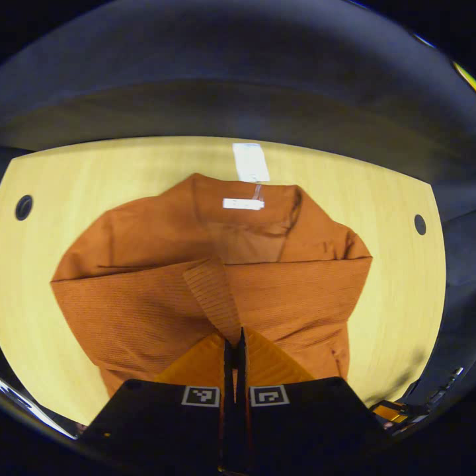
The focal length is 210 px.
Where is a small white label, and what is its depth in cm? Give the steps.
Pixel: (240, 203)
Edges: (223, 203), (263, 205)
Span in the image = √((263 - 223)² + (205 - 203)²) = 40 px
True span ≈ 6.2 cm
Distance from the camera = focal length · true span / span in the image = 210 · 6.2 / 40 = 32.5 cm
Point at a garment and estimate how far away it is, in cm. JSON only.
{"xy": [193, 253], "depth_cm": 28.9}
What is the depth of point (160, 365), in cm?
22.5
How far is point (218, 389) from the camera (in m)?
0.065
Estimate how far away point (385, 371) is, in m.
0.296
